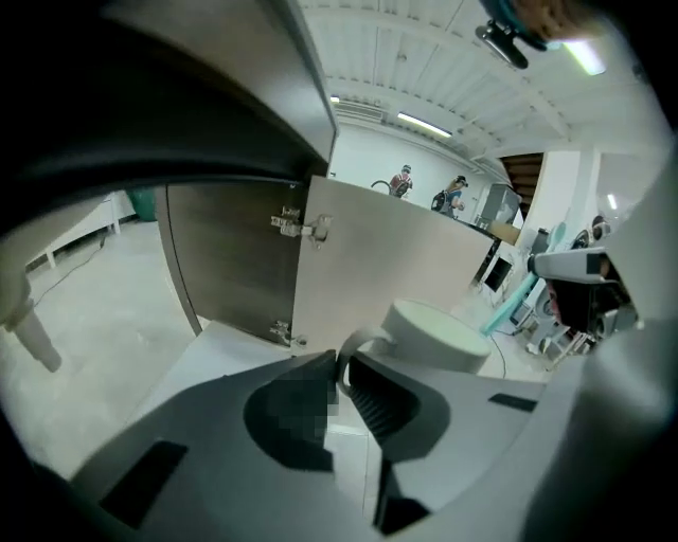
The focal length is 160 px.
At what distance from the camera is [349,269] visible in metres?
0.281

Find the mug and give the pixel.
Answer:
[434,335]

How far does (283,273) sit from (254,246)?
8.2cm

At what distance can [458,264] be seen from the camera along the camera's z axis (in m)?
0.265

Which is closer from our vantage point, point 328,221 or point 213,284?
point 328,221

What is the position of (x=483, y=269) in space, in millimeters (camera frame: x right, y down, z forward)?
(2708, -51, 2382)

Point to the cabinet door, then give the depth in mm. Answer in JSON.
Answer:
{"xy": [392, 265], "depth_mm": 272}

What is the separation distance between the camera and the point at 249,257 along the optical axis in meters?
0.314

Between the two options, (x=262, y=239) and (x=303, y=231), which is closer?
(x=303, y=231)

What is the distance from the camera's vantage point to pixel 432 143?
3.005m

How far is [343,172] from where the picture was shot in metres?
3.916

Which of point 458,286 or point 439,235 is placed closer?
point 439,235

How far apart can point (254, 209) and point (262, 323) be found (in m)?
0.304

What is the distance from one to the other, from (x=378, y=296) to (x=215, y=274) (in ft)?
1.304

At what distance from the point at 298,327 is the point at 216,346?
263 mm

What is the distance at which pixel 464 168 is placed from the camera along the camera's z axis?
3.217m

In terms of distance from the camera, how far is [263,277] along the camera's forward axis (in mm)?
335

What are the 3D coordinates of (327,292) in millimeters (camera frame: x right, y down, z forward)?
(-22, 40, 307)

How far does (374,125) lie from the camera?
3019 millimetres
